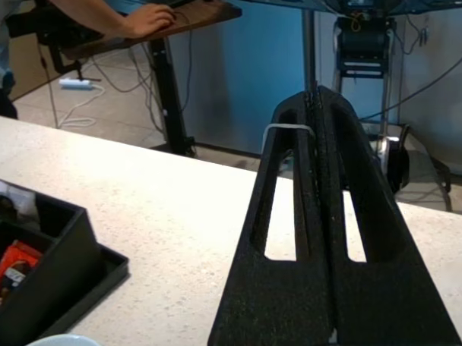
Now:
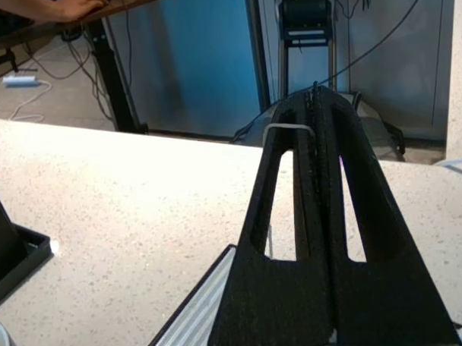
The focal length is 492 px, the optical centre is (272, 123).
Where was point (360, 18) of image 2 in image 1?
[417, 54]
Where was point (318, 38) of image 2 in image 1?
[374, 70]
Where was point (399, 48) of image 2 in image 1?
[453, 85]
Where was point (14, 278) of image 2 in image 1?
[96, 295]
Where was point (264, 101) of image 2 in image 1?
hidden
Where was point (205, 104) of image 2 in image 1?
[253, 123]
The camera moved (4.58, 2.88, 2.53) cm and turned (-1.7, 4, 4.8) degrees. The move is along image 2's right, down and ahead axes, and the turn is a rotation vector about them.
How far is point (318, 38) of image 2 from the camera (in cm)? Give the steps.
In image 1: (374, 70)
Lens distortion: small
Without the rotation = (374, 70) rotated by (1.7, -4, -4.8) degrees = (334, 49)
Shift in x = 334 - 318 = 16 px
Pixels from centre = 334 - 272 = 62 px
Depth = (focal length · move right - pixels from centre · move ahead) / shift = (492 · 4.58 - 62 · 2.53) / 16 = (2253.36 - 156.86) / 16 = 2096.5 / 16 = 131.0 cm
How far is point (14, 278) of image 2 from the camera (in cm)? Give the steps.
In image 1: (96, 295)
Lens distortion: small
Without the rotation = (96, 295) rotated by (1.7, -4, -4.8) degrees = (73, 299)
Shift in x = 73 - 14 = 59 px
Pixels from centre = 73 - 272 = -199 px
Depth = (focal length · move right - pixels from centre · move ahead) / shift = (492 · 4.58 - (-199) · 2.53) / 59 = (2253.36 - (-503.47)) / 59 = 2756.83 / 59 = 46.7 cm
